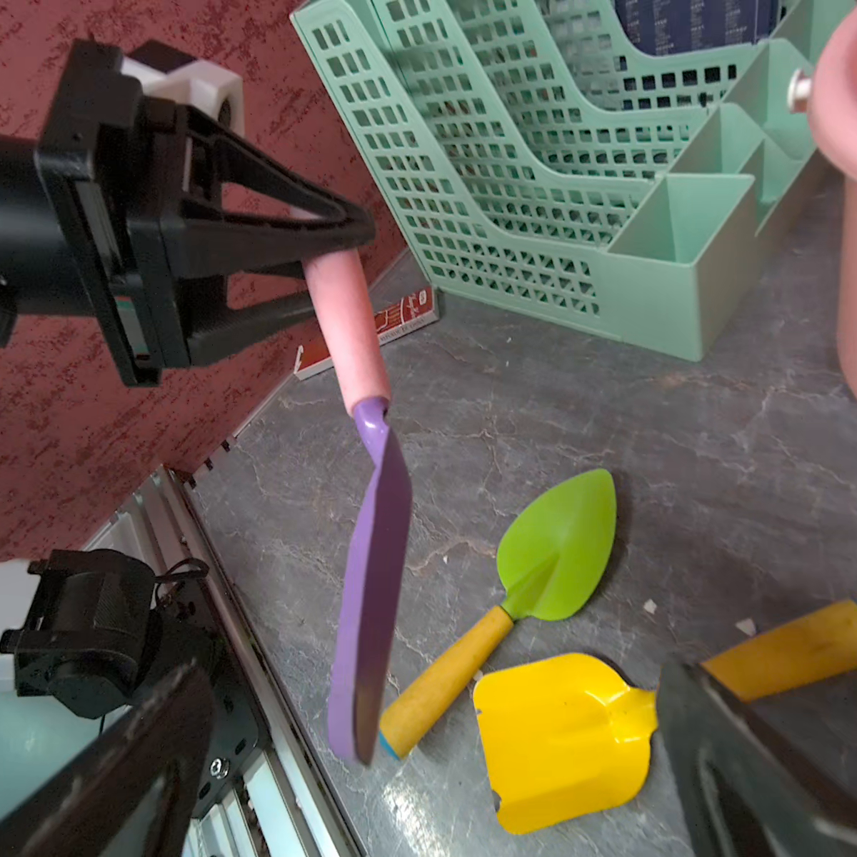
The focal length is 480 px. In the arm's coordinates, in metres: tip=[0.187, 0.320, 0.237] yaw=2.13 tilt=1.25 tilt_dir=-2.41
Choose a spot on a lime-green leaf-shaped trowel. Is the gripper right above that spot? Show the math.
Lime-green leaf-shaped trowel: pixel (558, 540)
Spot straight below the gripper: (633, 815)
Offset right in the picture ≈ -0.010 m
Offset up in the picture ≈ 0.142 m
Picture right, in the arm's axes = (cos(yaw), sin(yaw)) = (cos(2.13), sin(2.13)) = (-0.531, 0.848)
Picture up, in the arm's axes = (-sin(yaw), cos(yaw)) = (-0.848, -0.531)
Move = offset right × picture right + offset up × picture up = -0.010 × (-0.531, 0.848) + 0.142 × (-0.848, -0.531) = (-0.115, -0.084) m
New position = tip + move = (0.187, 0.320) + (-0.115, -0.084) = (0.072, 0.236) m
Distance to move = √((-0.115)² + (-0.084)²) = 0.142 m
Lined up (within 0.02 m)? 0.142 ≥ 0.02, so no
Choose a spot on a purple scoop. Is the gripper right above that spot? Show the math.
Purple scoop: pixel (373, 581)
Spot straight below the gripper: (633, 815)
Offset right in the picture ≈ -0.019 m
Offset up in the picture ≈ 0.028 m
Picture right, in the arm's axes = (cos(yaw), sin(yaw)) = (cos(2.13), sin(2.13)) = (-0.531, 0.848)
Picture up, in the arm's axes = (-sin(yaw), cos(yaw)) = (-0.848, -0.531)
Move = offset right × picture right + offset up × picture up = -0.019 × (-0.531, 0.848) + 0.028 × (-0.848, -0.531) = (-0.014, -0.031) m
New position = tip + move = (0.187, 0.320) + (-0.014, -0.031) = (0.173, 0.289) m
Distance to move = √((-0.014)² + (-0.031)²) = 0.034 m
Lined up (within 0.02 m)? 0.034 ≥ 0.02, so no
